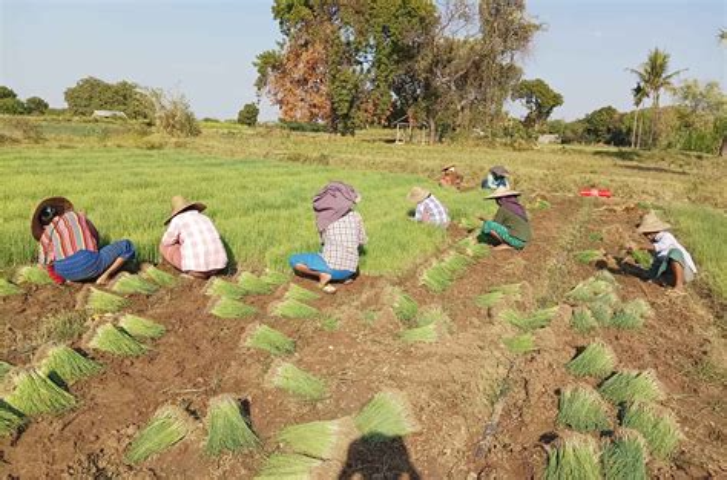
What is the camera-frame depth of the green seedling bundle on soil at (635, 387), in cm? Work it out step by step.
Opposite edges: (598, 389), (661, 384)
True span parallel to the image plane ≈ 34.8 cm
Apparent span = √((661 − 598)² + (389 − 384)²) = 63 px
Focal length ≈ 560 px
Distance from the camera = focal length × true span ÷ apparent span = 560 × 34.8 ÷ 63 = 309.3 cm
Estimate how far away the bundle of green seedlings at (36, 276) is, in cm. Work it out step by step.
Opposite edges: (14, 277), (50, 277)
True span parallel to the image plane ≈ 29.4 cm
Apparent span = 50 − 14 = 36 px
Distance from the camera = focal length × true span ÷ apparent span = 560 × 29.4 ÷ 36 = 457.3 cm
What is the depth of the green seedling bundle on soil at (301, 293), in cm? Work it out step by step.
Opposite edges: (286, 289), (319, 296)
True span parallel to the image plane ≈ 26.6 cm
Apparent span = √((319 − 286)² + (296 − 289)²) = 34 px
Distance from the camera = focal length × true span ÷ apparent span = 560 × 26.6 ÷ 34 = 438.1 cm
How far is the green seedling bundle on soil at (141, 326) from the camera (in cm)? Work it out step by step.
Opposite edges: (118, 318), (164, 333)
True span parallel to the image plane ≈ 31.8 cm
Apparent span = √((164 − 118)² + (333 − 318)²) = 48 px
Distance from the camera = focal length × true span ÷ apparent span = 560 × 31.8 ÷ 48 = 371.0 cm
